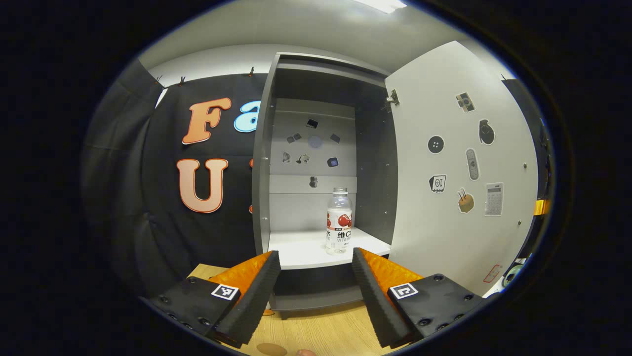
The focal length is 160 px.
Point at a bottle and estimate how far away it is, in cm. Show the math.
Location: (338, 206)
Endpoints: (327, 220), (351, 222)
Apparent span = sqrt((351 - 327)^2 + (222 - 220)^2) = 24 px
Real span ≈ 5.8 cm
Distance = focal length * real span / apparent span = 160 * 5.8 / 24 = 38.7 cm
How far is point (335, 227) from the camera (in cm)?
35.5
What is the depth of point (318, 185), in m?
0.595
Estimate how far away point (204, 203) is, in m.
0.624
